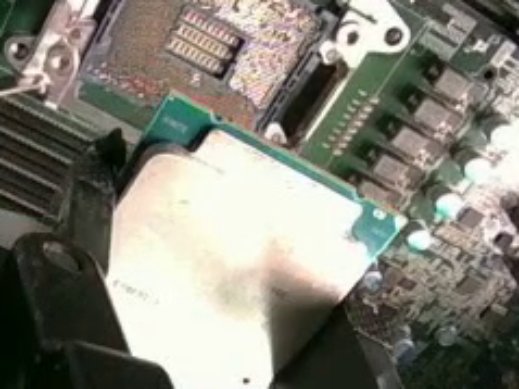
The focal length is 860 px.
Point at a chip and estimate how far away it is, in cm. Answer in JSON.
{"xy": [233, 257], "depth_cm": 14.3}
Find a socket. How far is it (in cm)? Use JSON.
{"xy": [211, 18], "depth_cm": 24.6}
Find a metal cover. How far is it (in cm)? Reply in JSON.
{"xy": [81, 1], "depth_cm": 23.9}
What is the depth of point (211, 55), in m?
0.252
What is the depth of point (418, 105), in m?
0.255
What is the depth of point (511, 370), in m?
0.303
